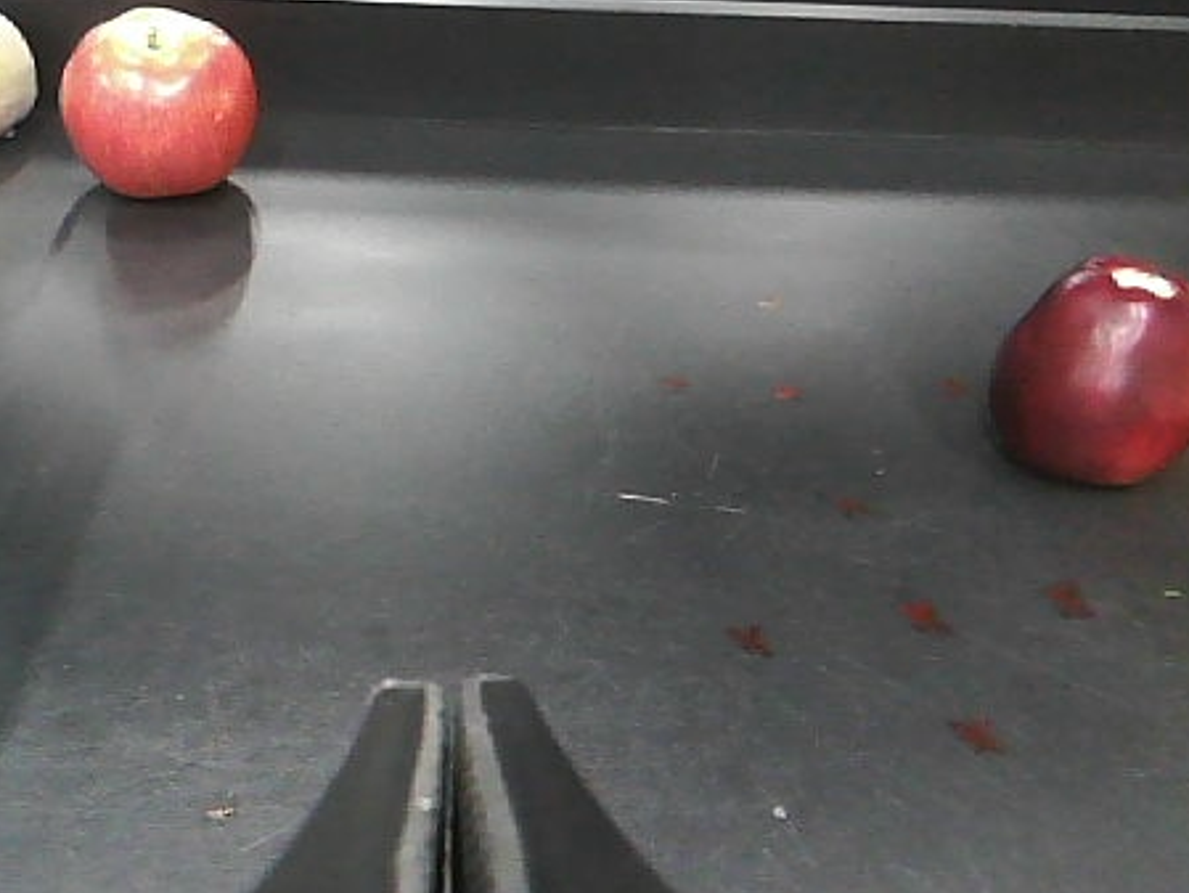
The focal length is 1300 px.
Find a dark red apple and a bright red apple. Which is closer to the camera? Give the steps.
Dark red apple: pixel (1108, 367), depth ≈ 48.8 cm
Bright red apple: pixel (160, 88), depth ≈ 65.4 cm
Depths: 48.8 < 65.4
Closer to the camera: dark red apple
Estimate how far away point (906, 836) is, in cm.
38.8
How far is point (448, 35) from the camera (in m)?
0.78
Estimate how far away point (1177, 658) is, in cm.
45.2
